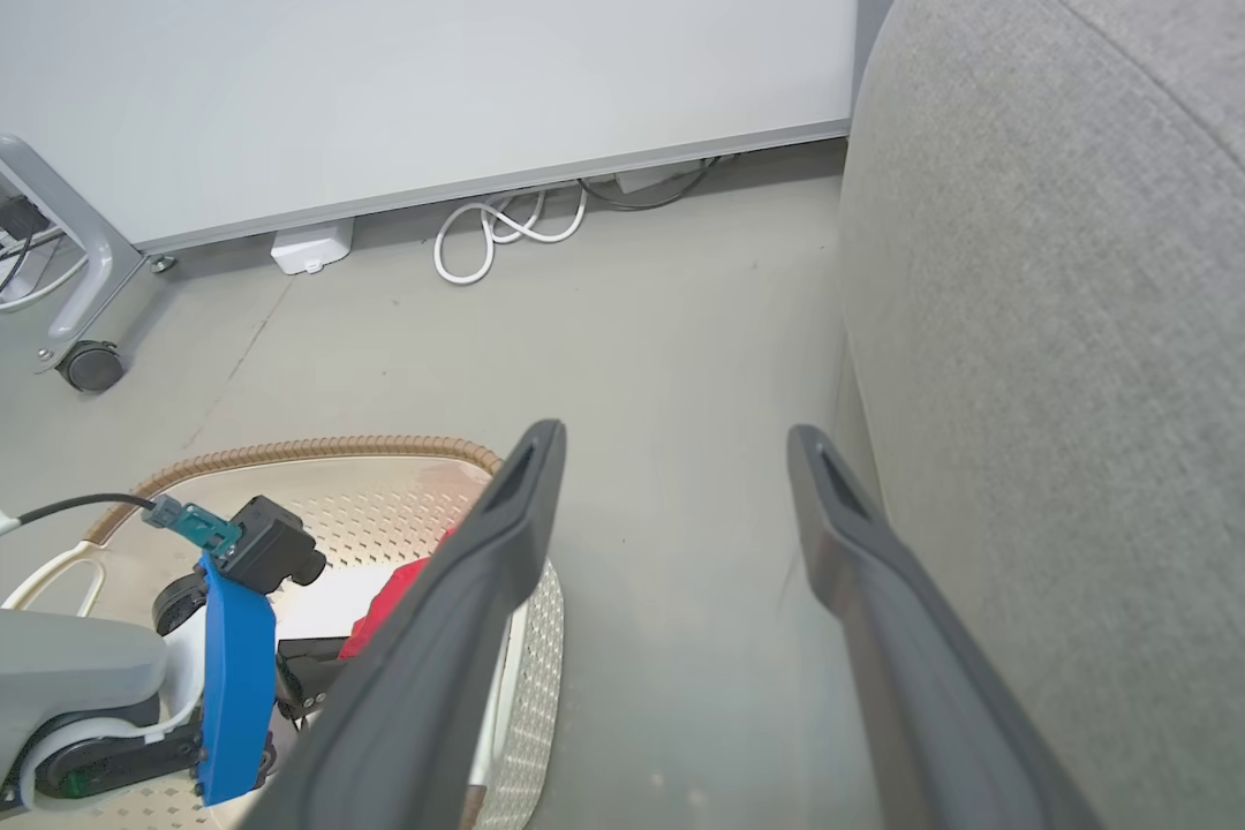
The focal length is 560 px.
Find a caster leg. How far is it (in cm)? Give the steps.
Location: (90, 366)
Edge pixels: (73, 386), (113, 345)
Size in the image = sqrt((113 - 73)^2 + (386 - 345)^2) = 57 px
Real size ≈ 6.5 cm
Depth = focal length * real size / size in the image = 560 * 6.5 / 57 = 63.9 cm
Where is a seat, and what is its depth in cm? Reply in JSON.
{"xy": [1157, 347], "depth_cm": 11.4}
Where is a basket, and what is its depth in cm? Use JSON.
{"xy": [316, 446], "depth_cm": 34.1}
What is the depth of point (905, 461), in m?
0.25
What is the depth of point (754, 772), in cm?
34.1
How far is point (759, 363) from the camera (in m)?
0.53
